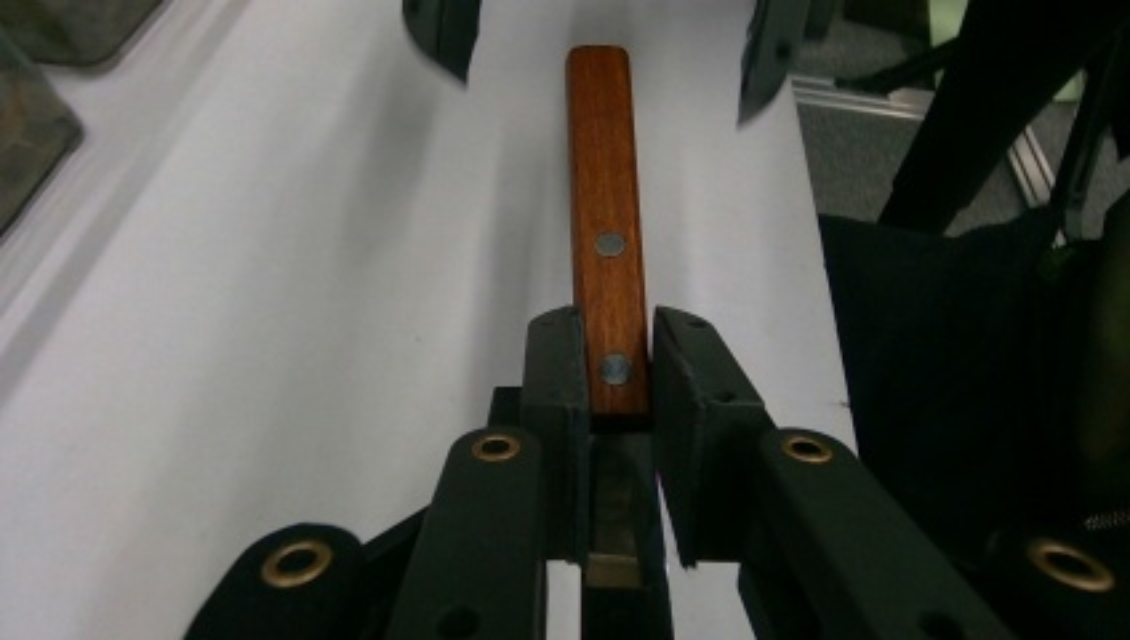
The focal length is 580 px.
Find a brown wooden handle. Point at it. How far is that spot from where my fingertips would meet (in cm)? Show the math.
Where the fingertips would meet: at (617, 353), depth ≈ 11.2 cm
Brown wooden handle: at (608, 302), depth ≈ 9.4 cm
Ahead = object depth − fingertip depth = 9.4 − 11.2 = -1.8 cm
Right of the fingertips ≈ -0.3 cm
Down from the fingertips ≈ -0.9 cm
Straight-line distance = √(ahead² + right² + down²) = √((-1.8)² + (-0.3)² + (-0.9)²) = 2.0 cm
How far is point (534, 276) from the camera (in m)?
0.184
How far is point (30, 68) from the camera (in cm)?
18.0
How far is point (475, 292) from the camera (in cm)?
18.0
